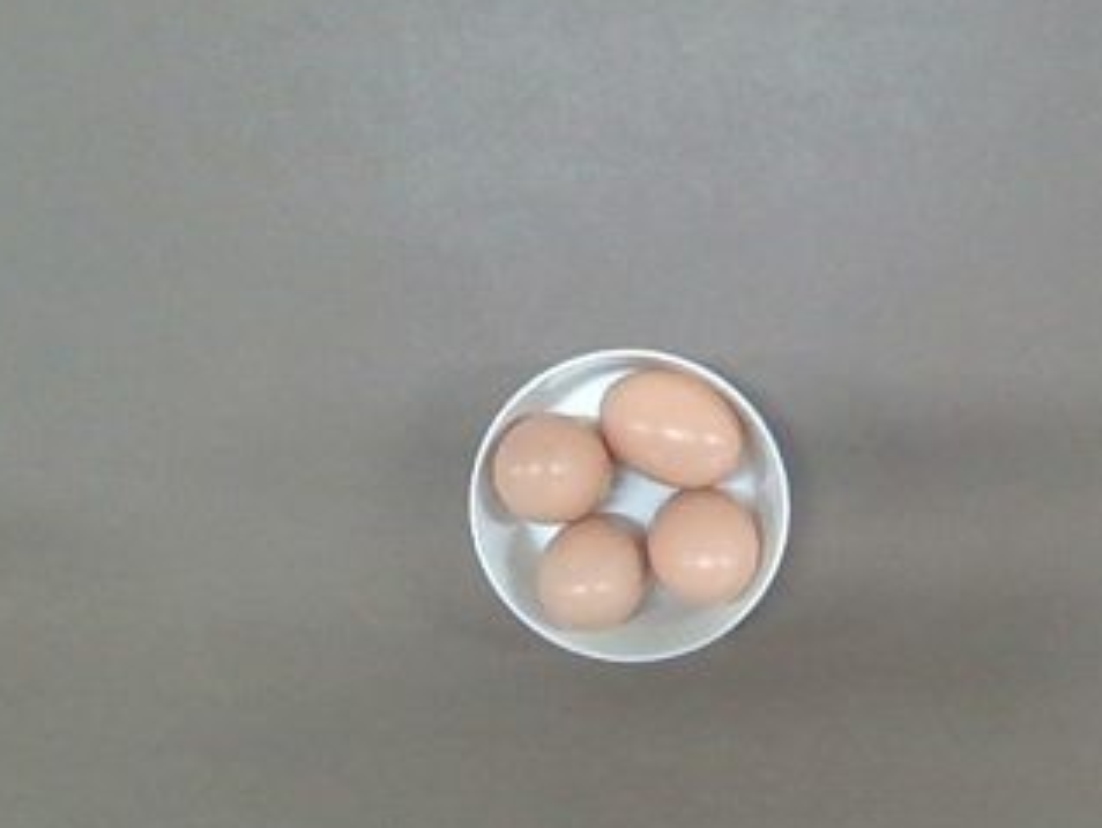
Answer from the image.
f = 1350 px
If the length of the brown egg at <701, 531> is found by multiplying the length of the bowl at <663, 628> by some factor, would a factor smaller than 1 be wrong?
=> No
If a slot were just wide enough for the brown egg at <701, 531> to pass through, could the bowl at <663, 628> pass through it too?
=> No
